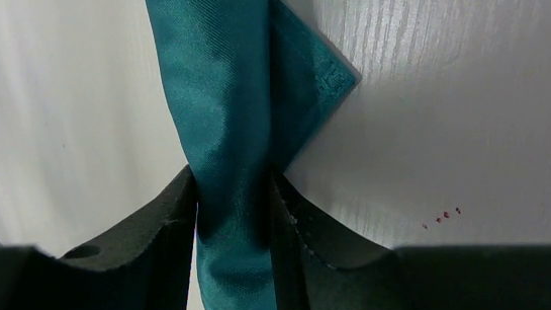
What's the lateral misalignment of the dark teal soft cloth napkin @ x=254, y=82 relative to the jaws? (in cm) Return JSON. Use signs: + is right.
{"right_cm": 0.8}
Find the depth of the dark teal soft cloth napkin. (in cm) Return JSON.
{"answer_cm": 12.5}
